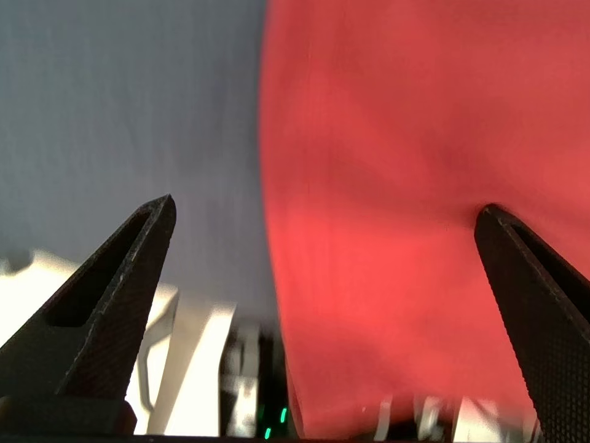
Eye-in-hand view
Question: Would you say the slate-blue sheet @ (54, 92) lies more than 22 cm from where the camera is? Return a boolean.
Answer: false

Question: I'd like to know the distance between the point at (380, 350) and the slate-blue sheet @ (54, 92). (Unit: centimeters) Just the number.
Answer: 15.4

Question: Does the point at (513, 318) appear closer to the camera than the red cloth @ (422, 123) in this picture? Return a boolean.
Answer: true

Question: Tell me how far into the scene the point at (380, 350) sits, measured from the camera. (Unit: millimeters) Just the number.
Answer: 169

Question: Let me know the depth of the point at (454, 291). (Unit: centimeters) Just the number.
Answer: 15.0

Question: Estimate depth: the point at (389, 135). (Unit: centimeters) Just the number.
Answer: 12.4

